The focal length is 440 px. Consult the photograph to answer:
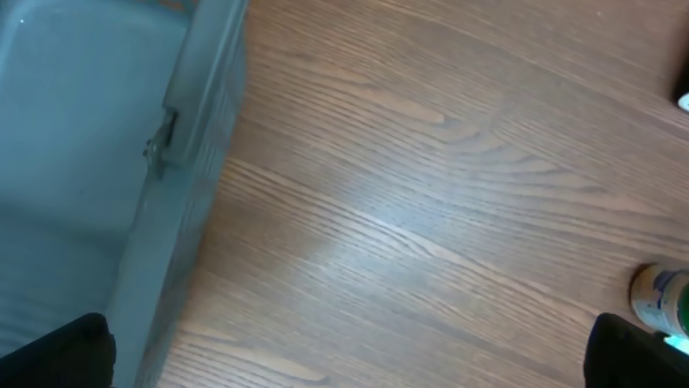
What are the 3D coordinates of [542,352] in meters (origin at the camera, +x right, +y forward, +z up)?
(0.201, 0.451, -0.160)

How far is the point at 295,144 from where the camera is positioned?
0.43 m

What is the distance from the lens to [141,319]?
157 mm

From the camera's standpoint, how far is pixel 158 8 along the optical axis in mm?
388

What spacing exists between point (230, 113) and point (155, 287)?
0.23 m

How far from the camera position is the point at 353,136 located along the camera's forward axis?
0.44m

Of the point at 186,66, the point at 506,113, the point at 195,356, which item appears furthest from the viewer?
the point at 506,113

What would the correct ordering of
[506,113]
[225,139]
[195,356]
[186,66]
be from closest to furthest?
[186,66], [225,139], [195,356], [506,113]

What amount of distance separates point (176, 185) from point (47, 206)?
315 mm

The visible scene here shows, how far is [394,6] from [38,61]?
34.8 cm

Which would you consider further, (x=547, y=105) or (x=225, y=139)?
(x=547, y=105)

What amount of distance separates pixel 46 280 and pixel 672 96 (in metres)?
0.65

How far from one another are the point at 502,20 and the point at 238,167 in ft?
1.02

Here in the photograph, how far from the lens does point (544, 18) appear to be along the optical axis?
1.511 ft

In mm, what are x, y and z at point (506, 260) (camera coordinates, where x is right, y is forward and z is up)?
(164, 450, -68)

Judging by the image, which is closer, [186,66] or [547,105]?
[186,66]

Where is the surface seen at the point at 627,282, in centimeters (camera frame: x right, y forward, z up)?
(29.3, 46.2, -9.1)

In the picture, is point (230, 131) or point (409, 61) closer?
point (230, 131)

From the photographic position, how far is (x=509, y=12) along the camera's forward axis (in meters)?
0.46

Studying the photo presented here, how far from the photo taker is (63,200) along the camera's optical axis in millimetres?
392

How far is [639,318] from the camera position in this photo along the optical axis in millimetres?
454

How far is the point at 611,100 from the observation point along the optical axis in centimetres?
46.5

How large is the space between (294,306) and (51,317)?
22.1 cm
